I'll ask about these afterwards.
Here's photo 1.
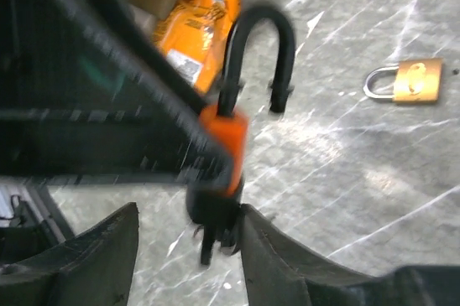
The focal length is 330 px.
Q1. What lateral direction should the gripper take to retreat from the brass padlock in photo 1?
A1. left

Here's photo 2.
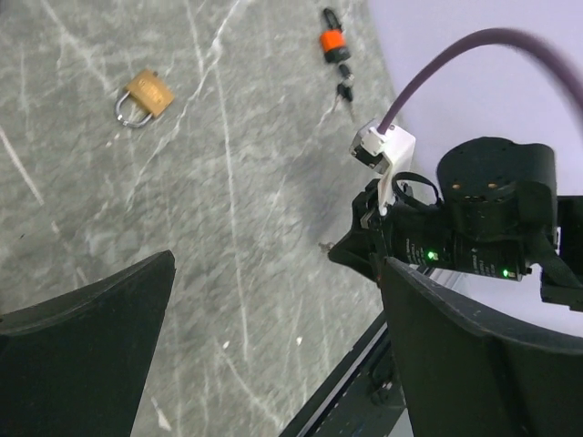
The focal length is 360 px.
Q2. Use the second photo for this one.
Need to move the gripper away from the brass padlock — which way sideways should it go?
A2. right

